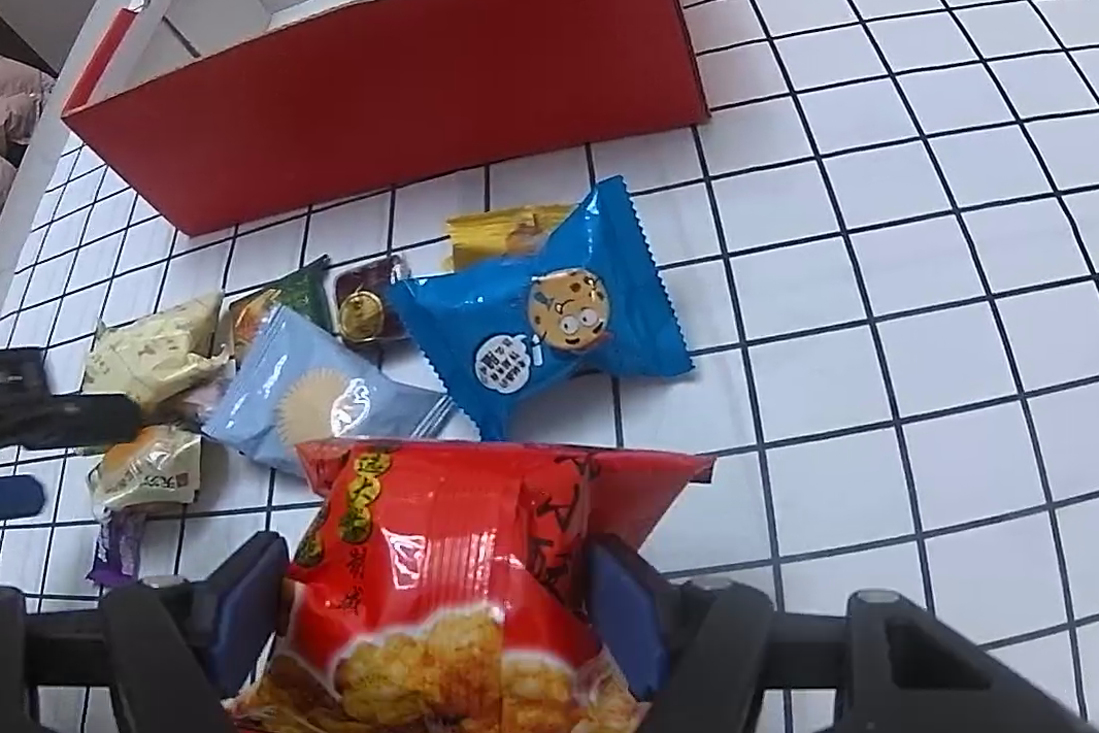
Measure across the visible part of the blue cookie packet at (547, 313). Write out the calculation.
True span: about 8.1 cm
Endpoints: (429, 359), (657, 272)
Apparent span = sqrt((657 - 429)^2 + (359 - 272)^2) = 244 px
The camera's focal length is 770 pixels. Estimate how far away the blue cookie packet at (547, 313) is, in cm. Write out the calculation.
Depth = focal length * true span / apparent span = 770 * 8.1 / 244 = 25.6 cm
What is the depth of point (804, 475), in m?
0.223
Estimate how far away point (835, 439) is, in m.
0.223
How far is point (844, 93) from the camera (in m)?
0.277
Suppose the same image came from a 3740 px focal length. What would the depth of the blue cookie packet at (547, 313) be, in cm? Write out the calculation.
Depth = focal length * true span / apparent span = 3740 * 8.1 / 244 = 124.2 cm
